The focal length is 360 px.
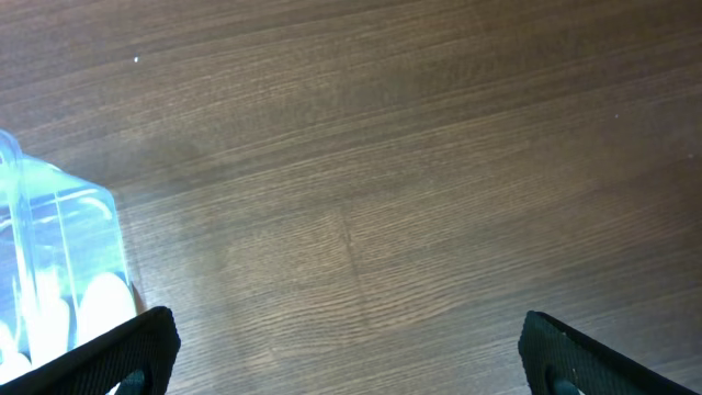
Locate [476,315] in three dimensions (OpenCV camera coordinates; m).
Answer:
(0.097, 0.090, 0.266)

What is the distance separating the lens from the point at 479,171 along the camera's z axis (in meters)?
0.29

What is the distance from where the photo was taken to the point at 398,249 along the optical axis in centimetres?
27.6

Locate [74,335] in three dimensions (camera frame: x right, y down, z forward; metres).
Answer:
(-0.203, 0.103, 0.261)

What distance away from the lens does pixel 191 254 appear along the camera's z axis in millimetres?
276

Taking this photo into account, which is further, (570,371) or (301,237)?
(301,237)

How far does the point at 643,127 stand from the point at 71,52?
49.5 centimetres

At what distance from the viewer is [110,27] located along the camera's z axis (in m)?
0.31

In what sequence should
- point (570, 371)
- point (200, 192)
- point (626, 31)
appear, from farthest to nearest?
point (626, 31), point (200, 192), point (570, 371)

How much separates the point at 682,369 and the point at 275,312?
30.2 centimetres

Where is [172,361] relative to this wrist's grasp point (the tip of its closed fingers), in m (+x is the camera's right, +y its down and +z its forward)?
(-0.047, 0.010, 0.000)

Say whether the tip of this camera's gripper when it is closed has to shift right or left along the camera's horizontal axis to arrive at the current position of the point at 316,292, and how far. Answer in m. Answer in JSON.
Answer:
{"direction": "left", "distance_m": 0.023}

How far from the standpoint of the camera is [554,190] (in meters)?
0.28

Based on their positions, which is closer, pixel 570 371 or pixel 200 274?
pixel 570 371

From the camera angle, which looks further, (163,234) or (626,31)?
(626,31)

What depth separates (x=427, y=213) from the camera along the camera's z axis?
281 mm

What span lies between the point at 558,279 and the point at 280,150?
0.789ft

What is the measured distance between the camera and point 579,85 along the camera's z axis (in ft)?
0.99

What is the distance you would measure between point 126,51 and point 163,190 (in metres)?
0.13

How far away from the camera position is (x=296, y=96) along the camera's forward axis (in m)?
0.30

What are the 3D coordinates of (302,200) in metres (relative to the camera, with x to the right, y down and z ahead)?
(-0.036, 0.003, 0.284)

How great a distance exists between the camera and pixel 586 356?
0.07 m

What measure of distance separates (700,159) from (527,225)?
0.16 metres

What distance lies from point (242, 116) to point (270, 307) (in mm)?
156

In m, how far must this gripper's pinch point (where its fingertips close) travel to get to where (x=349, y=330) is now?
0.18

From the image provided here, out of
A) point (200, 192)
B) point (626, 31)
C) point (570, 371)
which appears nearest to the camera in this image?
point (570, 371)

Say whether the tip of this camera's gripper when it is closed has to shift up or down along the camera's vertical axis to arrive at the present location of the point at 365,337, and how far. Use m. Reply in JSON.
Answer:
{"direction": "down", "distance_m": 0.070}
